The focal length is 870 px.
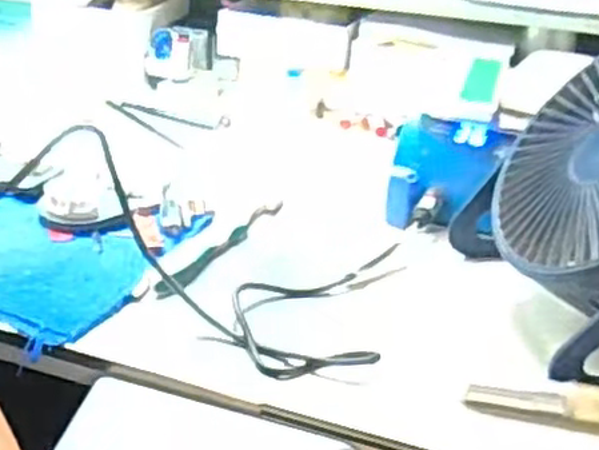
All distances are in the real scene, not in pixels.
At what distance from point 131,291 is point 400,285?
180 millimetres

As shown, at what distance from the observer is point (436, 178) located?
0.682m

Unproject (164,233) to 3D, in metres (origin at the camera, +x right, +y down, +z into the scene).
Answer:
(-0.098, 0.006, 0.624)

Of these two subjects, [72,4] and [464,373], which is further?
[72,4]

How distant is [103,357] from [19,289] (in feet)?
0.281

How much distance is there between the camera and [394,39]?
2.681 ft

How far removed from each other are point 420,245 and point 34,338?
0.290 meters

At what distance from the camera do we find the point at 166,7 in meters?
0.950

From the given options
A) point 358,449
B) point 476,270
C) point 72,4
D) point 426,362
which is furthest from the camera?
point 72,4

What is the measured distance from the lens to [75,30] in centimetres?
92.2

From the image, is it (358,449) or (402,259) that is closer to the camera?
(358,449)

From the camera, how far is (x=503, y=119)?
680 mm

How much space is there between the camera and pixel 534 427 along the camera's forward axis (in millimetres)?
480

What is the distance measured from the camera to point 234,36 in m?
0.872

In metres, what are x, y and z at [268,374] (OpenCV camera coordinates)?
(-0.018, 0.086, 0.497)

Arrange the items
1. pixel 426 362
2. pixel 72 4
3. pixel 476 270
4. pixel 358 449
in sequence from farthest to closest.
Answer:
1. pixel 72 4
2. pixel 476 270
3. pixel 426 362
4. pixel 358 449

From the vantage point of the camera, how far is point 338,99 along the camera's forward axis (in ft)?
2.805

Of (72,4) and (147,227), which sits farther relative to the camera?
(72,4)

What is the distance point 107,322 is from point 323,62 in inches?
16.47

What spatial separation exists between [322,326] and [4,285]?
8.11 inches

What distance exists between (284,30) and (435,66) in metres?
0.157

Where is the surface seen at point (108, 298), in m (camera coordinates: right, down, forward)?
(-0.123, 0.047, 0.546)

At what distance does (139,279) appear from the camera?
22.24 inches
